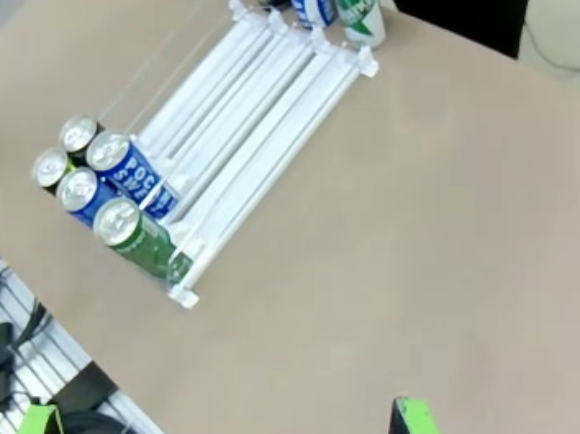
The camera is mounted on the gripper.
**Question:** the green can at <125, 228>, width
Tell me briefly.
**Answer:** To fit around the green can at <125, 228>, the fingers should spread 0.049 m.

